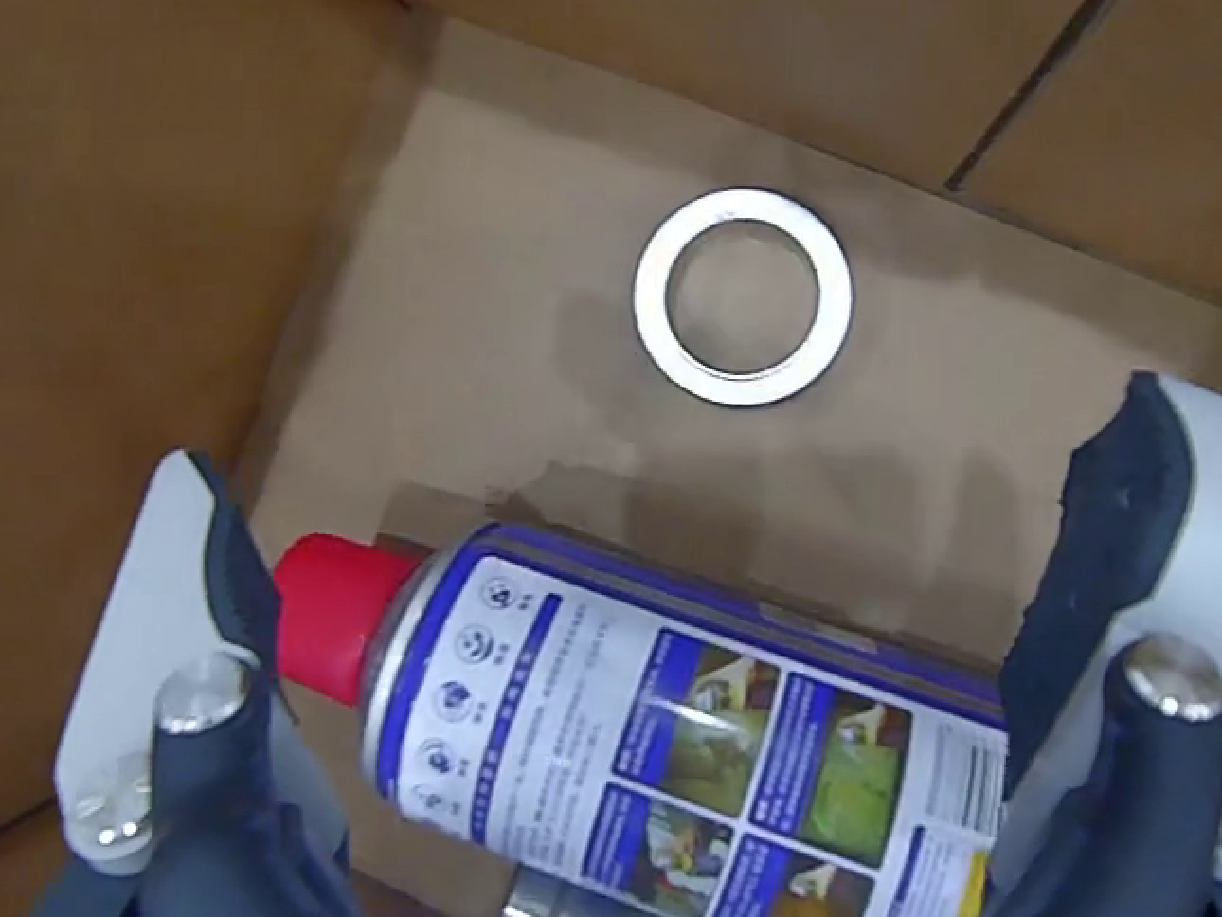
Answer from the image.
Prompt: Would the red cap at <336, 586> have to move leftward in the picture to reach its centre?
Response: no

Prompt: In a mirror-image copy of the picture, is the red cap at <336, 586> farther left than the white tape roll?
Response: no

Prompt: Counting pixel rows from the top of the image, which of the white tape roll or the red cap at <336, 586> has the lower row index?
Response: the white tape roll

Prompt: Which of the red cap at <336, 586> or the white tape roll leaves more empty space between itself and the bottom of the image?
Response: the white tape roll

